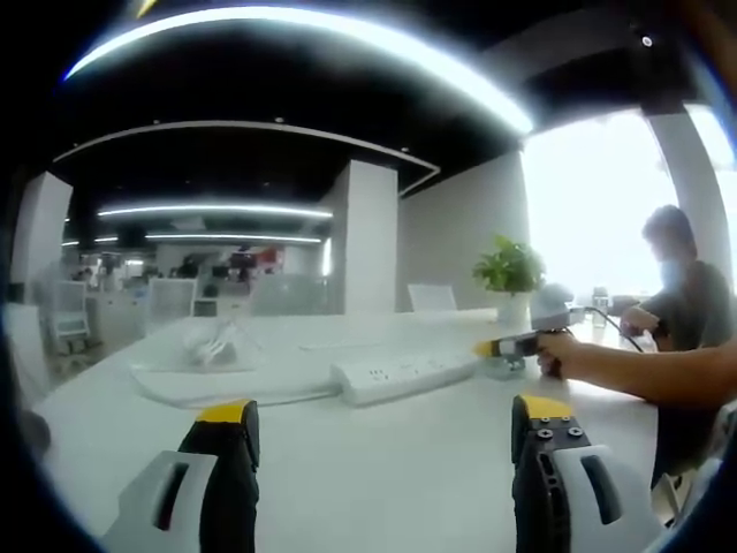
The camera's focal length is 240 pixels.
**Question:** The surface at <461, 364>: more than 2 ft from the lens or not?
(A) No (B) Yes
**Answer:** (A)

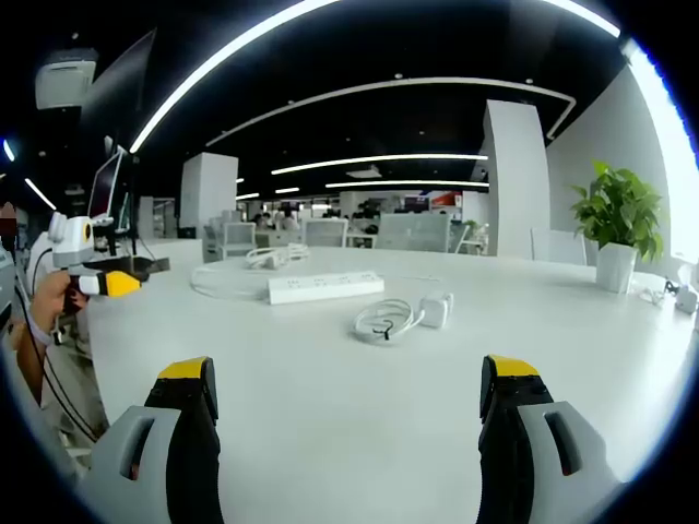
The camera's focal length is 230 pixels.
**Question:** The surface at <387, 194>: more than 30 ft from the lens or not?
(A) No (B) Yes
**Answer:** (A)

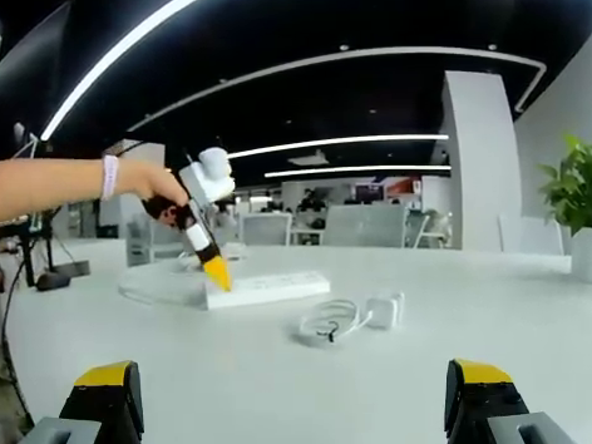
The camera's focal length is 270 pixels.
**Question:** The surface at <80, 253>: more than 4 ft from the lens or not?
(A) Yes (B) No
**Answer:** (A)

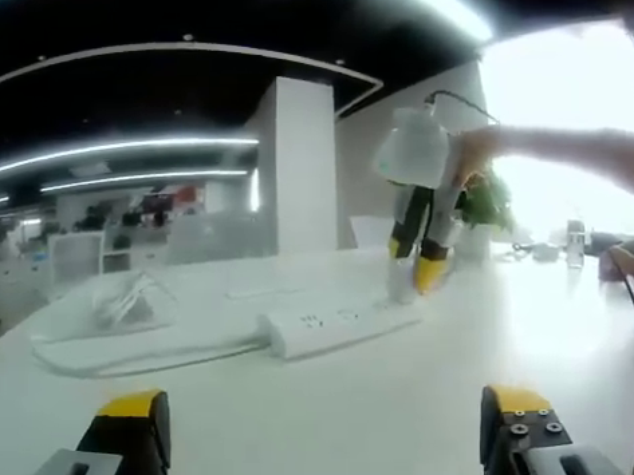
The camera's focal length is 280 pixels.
**Question:** The surface at <251, 254>: more than 2 ft from the lens or not?
(A) Yes (B) No
**Answer:** (A)

